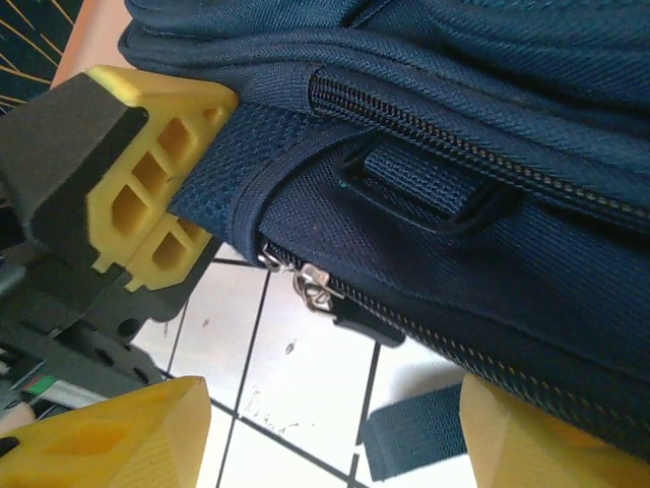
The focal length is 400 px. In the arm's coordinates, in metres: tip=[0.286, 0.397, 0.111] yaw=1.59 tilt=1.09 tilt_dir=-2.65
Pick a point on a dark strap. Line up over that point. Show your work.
Dark strap: pixel (416, 432)
Spot straight below the gripper: (497, 411)
Error right in the image ≈ -0.028 m
Error up in the image ≈ -0.007 m
Image right, in the arm's axes = (cos(yaw), sin(yaw)) = (cos(1.59), sin(1.59)) = (-0.019, 1.000)
Image up, in the arm's axes = (-sin(yaw), cos(yaw)) = (-1.000, -0.019)
Move = error right × image right + error up × image up = -0.028 × (-0.019, 1.000) + (-0.007) × (-1.000, -0.019) = (0.008, -0.028) m
Target = tip + move = (0.286, 0.397) + (0.008, -0.028) = (0.294, 0.369) m
Length of the move = √(0.008² + (-0.028)²) = 0.029 m
Lined up before moving (within 0.02 m)? 0.029 ≥ 0.02, so no
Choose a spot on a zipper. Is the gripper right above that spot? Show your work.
Zipper: pixel (330, 97)
Spot straight below the gripper: (497, 411)
Error right in the image ≈ 0.018 m (as if seen from straight overhead; perspective puts the point's pixel left of the landing spot)
Error up in the image ≈ 0.065 m
Image right, in the arm's axes = (cos(yaw), sin(yaw)) = (cos(1.59), sin(1.59)) = (-0.019, 1.000)
Image up, in the arm's axes = (-sin(yaw), cos(yaw)) = (-1.000, -0.019)
Move = error right × image right + error up × image up = 0.018 × (-0.019, 1.000) + 0.065 × (-1.000, -0.019) = (-0.065, 0.017) m
Target = tip + move = (0.286, 0.397) + (-0.065, 0.017) = (0.221, 0.414) m
Length of the move = √((-0.065)² + 0.017²) = 0.067 m
Lined up (within 0.02 m)? 0.067 ≥ 0.02, so no
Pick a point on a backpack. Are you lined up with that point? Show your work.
Backpack: pixel (437, 160)
Spot straight below the gripper: (497, 411)
Error right in the image ≈ 0.037 m (as if seen from straight overhead; perspective puts the point's pixel left of the landing spot)
Error up in the image ≈ 0.044 m
Image right, in the arm's axes = (cos(yaw), sin(yaw)) = (cos(1.59), sin(1.59)) = (-0.019, 1.000)
Image up, in the arm's axes = (-sin(yaw), cos(yaw)) = (-1.000, -0.019)
Move = error right × image right + error up × image up = 0.037 × (-0.019, 1.000) + 0.044 × (-1.000, -0.019) = (-0.045, 0.036) m
Target = tip + move = (0.286, 0.397) + (-0.045, 0.036) = (0.241, 0.433) m
Length of the move = √((-0.045)² + 0.036²) = 0.058 m
Lined up (within 0.02 m)? 0.058 ≥ 0.02, so no
